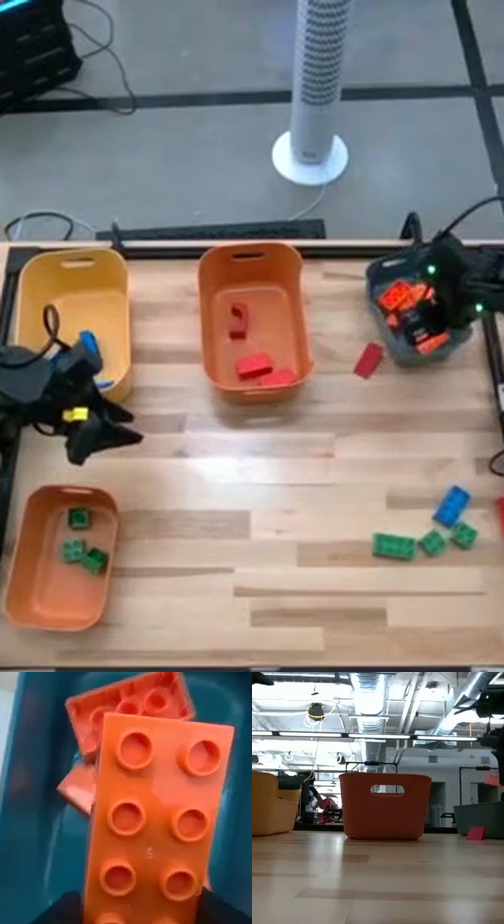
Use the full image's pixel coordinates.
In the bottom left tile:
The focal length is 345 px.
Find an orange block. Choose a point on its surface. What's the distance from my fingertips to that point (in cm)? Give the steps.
Where the fingertips would meet: pixel (122, 906), depth ≈ 10.9 cm
Orange block: pixel (155, 823), depth ≈ 8.7 cm
Forward = object depth − fingertip depth = 8.7 − 10.9 = -2.2 cm
Right of the fingertips ≈ 0.6 cm
Down from the fingertips ≈ -2.5 cm
Straight-line distance = √(forward² + right² + down²) = √((-2.2)² + 0.6² + (-2.5)²) = 3.4 cm
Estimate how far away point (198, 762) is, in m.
0.085
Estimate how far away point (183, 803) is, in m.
0.086
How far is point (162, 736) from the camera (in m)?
0.083
